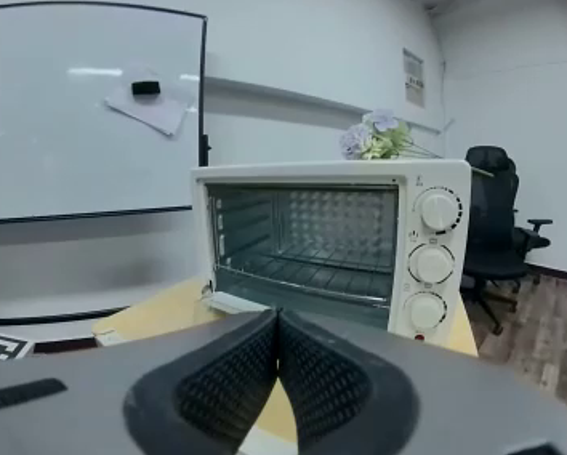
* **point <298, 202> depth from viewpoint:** 591 mm.
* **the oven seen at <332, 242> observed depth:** 568 mm.
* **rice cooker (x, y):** No rice cooker in this image.
